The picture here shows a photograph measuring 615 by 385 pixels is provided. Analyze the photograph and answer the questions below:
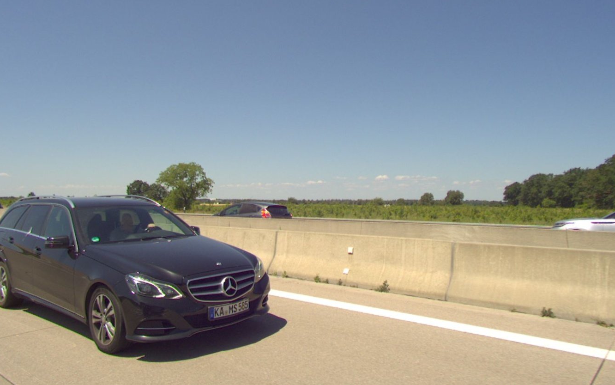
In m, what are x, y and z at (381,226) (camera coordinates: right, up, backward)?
(1.59, -0.72, -10.06)

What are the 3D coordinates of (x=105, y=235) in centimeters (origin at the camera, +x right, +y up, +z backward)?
(-324, -68, -726)

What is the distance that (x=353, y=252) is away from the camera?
25.6 ft

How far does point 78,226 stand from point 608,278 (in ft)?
26.1

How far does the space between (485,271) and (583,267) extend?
1.15m

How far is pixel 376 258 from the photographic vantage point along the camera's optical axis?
7.50 meters

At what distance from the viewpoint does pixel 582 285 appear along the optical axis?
5705 mm

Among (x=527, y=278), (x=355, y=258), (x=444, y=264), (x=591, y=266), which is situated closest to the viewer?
(x=591, y=266)

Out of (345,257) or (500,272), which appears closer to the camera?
(500,272)

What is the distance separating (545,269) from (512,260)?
415 millimetres

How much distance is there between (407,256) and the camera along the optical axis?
7172 mm

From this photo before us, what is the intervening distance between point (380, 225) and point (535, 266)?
424 centimetres

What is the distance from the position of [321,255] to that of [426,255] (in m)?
1.93

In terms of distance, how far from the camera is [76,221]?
809cm

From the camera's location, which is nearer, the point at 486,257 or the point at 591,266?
the point at 591,266

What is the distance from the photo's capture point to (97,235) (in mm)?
7177

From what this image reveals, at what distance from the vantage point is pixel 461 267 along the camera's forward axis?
659cm

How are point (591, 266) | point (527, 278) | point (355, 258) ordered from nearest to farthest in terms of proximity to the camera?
point (591, 266), point (527, 278), point (355, 258)

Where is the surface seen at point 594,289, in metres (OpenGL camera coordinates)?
(3.42, -1.12, -5.66)

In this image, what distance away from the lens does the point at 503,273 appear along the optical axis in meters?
6.28

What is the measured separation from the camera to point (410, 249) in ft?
23.5

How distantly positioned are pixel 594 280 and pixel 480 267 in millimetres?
1309

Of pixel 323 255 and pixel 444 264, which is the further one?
pixel 323 255
